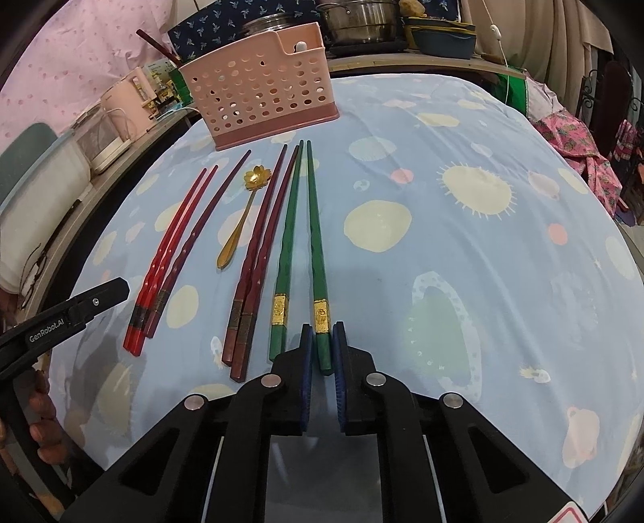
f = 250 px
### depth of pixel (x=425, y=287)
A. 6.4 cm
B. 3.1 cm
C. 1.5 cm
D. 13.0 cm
D

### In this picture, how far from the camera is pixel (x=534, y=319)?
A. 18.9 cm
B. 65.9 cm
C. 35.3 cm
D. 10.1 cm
D

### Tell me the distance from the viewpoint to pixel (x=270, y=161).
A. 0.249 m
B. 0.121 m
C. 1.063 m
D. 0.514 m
A

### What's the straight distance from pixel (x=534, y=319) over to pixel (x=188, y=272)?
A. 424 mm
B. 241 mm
B

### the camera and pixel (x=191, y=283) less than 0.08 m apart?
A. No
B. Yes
A

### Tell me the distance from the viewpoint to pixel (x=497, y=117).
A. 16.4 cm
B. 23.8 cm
B

